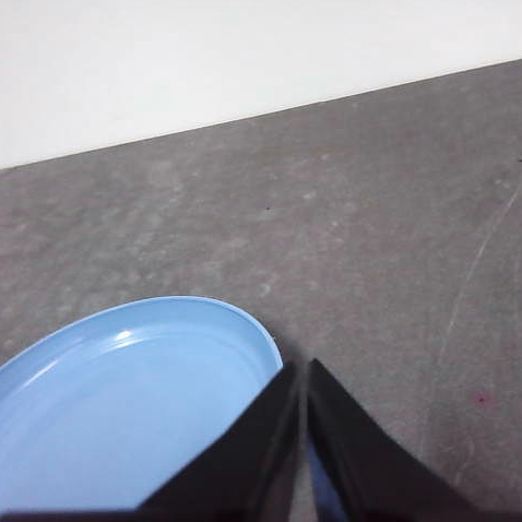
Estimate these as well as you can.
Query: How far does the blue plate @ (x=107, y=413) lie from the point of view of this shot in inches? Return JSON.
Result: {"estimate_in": 11.3}
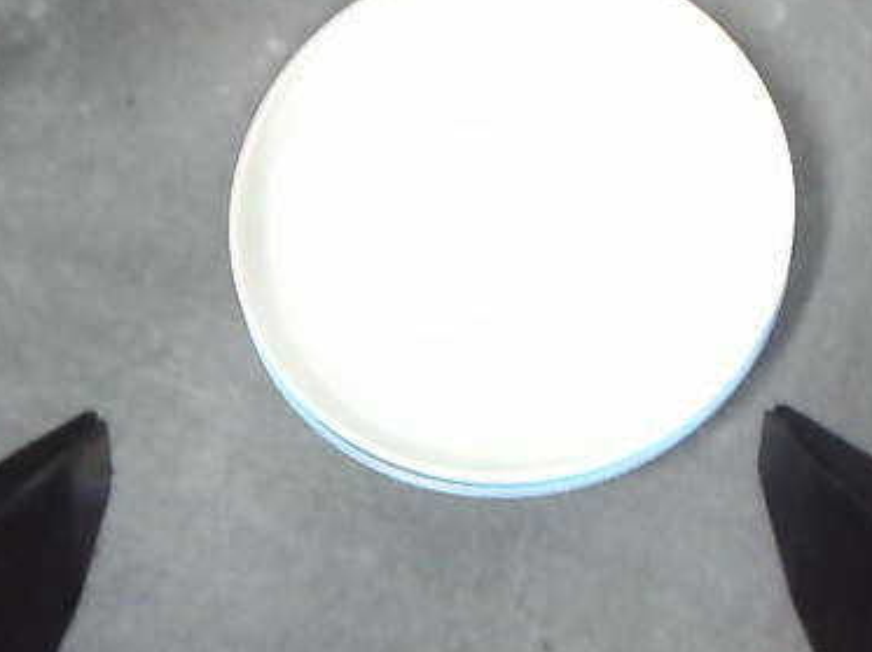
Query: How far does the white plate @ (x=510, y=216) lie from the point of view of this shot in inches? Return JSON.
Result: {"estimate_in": 16.0}
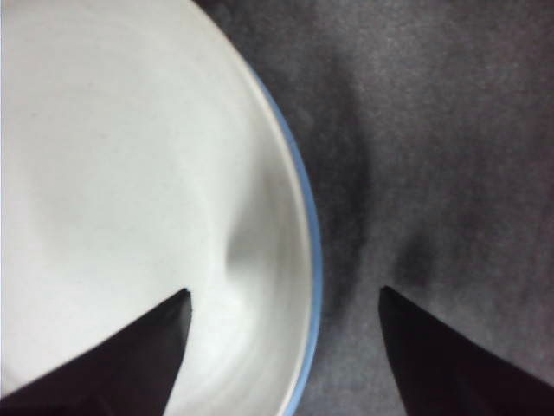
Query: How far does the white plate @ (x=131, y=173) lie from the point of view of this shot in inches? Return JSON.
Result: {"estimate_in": 6.5}
